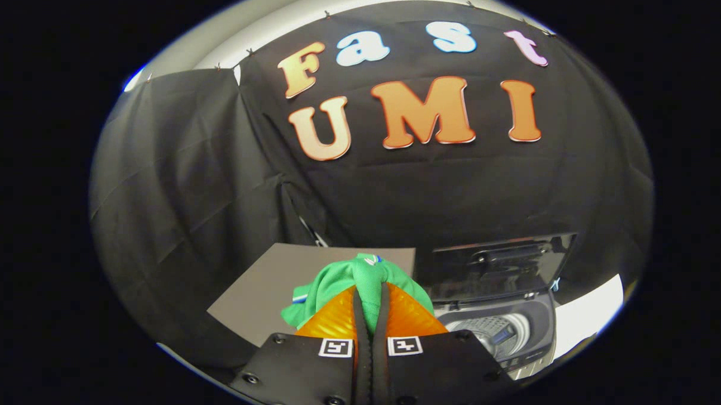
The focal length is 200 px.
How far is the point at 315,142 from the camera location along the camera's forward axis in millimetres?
932

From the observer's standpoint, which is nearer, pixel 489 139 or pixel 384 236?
pixel 489 139

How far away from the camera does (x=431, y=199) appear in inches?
34.33

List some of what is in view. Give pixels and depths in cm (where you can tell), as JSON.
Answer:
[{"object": "perforated metal drum", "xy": [486, 332]}, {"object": "flat grey rectangular mat", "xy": [271, 284], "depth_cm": 36.5}, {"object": "small grey top-loading washing machine", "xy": [521, 337]}]

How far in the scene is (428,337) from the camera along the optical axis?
6.0 cm

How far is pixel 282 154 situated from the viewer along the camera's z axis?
1.05 metres

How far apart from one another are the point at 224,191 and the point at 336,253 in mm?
756

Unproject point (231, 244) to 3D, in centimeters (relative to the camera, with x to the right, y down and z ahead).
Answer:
(-64.3, 22.9, 80.1)

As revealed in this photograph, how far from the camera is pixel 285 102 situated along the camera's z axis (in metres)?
0.86

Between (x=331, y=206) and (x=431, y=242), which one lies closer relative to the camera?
(x=431, y=242)

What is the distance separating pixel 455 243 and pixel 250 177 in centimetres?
118.4

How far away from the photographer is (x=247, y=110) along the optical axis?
93.4cm

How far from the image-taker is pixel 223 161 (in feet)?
2.67

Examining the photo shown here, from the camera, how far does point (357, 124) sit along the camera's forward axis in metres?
0.81

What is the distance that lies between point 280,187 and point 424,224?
85.3 centimetres

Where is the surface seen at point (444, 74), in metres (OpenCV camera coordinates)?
(0.322, -0.597, 0.564)

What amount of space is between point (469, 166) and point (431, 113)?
0.989ft
